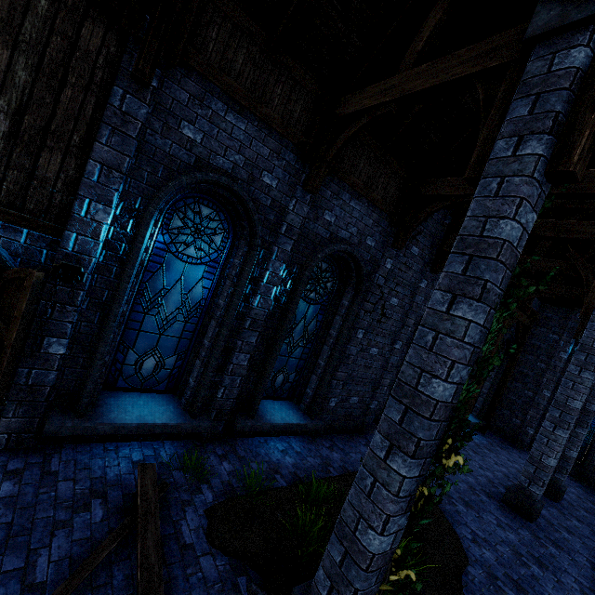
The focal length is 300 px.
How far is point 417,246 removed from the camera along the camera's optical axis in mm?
8211

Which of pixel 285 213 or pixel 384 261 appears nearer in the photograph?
pixel 285 213

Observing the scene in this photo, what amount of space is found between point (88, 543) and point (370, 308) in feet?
21.5

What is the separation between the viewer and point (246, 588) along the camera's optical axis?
3551 mm

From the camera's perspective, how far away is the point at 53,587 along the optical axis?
114 inches

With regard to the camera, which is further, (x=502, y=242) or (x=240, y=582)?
(x=240, y=582)

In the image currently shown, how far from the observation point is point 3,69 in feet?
10.8

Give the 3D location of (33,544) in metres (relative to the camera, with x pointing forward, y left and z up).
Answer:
(3.18, 2.83, -2.64)

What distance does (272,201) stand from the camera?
5.45 m

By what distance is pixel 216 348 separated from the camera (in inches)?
211

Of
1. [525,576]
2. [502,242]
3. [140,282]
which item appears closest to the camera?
[502,242]

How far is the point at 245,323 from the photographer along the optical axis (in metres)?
5.74

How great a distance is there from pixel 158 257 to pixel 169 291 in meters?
0.63

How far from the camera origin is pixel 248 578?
145 inches

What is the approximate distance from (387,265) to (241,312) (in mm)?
4024

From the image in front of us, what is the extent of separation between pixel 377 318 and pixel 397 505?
5559 millimetres

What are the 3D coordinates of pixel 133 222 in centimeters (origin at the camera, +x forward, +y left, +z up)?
(432, 238, 109)

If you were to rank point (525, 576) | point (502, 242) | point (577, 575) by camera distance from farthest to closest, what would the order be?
point (577, 575), point (525, 576), point (502, 242)

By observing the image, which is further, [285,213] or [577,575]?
[577,575]

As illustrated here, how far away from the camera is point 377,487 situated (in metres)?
2.92

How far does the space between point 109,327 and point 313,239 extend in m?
3.95

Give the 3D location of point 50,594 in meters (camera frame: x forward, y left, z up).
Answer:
(2.85, 2.36, -2.84)

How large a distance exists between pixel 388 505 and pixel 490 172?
335 centimetres
